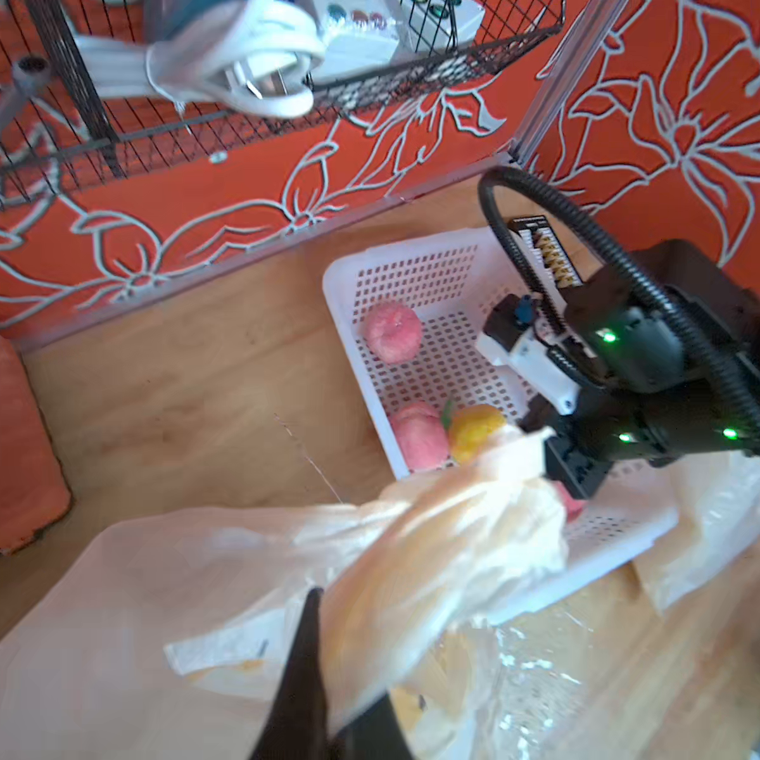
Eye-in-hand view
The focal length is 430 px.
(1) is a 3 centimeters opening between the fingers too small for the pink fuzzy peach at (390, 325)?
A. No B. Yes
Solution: B
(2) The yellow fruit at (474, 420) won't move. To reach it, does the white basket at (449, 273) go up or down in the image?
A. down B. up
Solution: A
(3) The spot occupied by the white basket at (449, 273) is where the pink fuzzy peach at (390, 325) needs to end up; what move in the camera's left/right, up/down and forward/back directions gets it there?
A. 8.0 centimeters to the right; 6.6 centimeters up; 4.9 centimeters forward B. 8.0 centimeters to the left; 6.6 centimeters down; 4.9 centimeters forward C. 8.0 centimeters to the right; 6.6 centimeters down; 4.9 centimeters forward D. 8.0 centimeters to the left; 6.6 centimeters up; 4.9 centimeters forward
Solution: A
